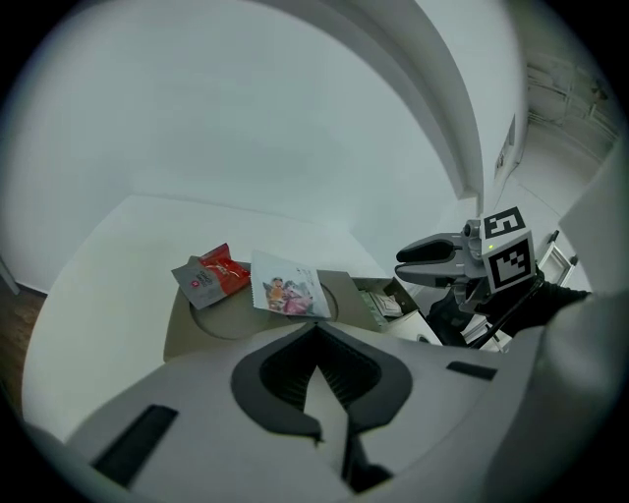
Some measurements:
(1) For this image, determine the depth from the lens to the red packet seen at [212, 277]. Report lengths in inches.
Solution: Around 5.4 in.
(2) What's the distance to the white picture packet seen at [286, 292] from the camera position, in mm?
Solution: Around 164 mm.
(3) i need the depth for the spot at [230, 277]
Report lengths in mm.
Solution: Around 147 mm.
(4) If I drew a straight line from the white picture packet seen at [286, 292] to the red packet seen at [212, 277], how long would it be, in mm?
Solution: Around 82 mm.
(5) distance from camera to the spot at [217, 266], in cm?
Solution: Around 14.8 cm.
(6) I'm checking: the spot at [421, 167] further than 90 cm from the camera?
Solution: No.
